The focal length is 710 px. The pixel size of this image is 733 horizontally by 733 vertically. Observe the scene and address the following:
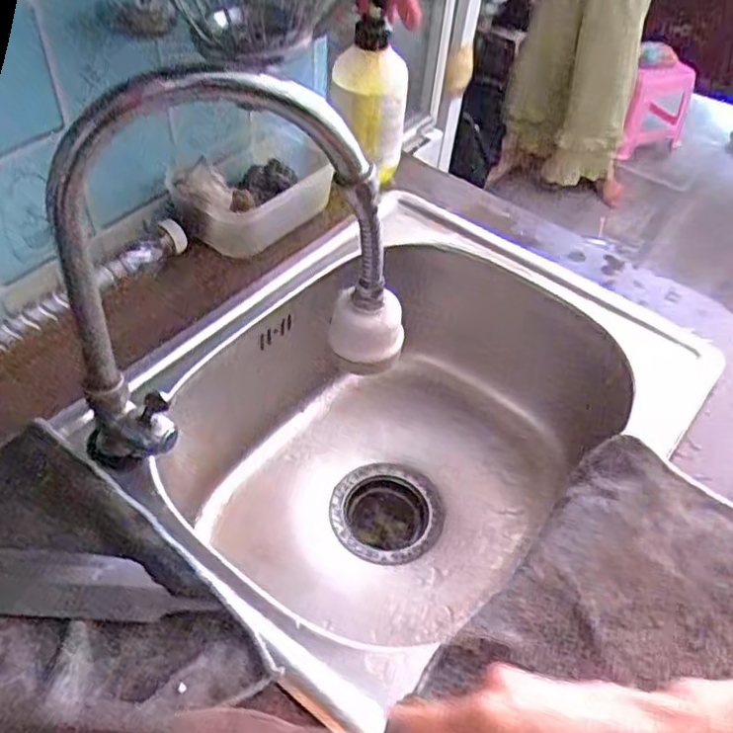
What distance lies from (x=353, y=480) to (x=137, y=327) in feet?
0.853

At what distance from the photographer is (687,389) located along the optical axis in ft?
2.086

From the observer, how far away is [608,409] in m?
0.684

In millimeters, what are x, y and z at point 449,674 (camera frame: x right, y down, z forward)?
(50, 184, 422)

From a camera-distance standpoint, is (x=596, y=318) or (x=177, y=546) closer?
(x=177, y=546)

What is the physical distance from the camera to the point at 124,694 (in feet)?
1.292

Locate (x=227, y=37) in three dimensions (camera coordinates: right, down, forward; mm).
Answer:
(-104, -246, 529)

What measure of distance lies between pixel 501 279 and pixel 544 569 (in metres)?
0.320

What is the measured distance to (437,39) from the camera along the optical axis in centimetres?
161.4

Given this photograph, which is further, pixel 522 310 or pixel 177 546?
pixel 522 310

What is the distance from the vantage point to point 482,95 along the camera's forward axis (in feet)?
6.937

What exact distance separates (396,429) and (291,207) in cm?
28.2

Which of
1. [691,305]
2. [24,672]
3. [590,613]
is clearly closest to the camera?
[24,672]

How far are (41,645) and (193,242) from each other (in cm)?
37.6

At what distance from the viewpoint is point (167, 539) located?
0.466 metres

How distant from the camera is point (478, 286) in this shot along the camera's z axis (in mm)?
723

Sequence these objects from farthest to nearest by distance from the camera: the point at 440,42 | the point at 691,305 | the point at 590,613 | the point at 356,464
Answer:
1. the point at 440,42
2. the point at 356,464
3. the point at 691,305
4. the point at 590,613

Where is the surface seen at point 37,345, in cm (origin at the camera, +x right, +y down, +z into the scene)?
(-25.3, -1.6, 54.3)

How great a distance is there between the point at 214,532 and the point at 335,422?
0.597ft

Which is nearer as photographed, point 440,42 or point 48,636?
point 48,636

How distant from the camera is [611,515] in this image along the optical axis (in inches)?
19.83

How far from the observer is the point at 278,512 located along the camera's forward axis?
0.678 m

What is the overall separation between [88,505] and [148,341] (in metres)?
0.203
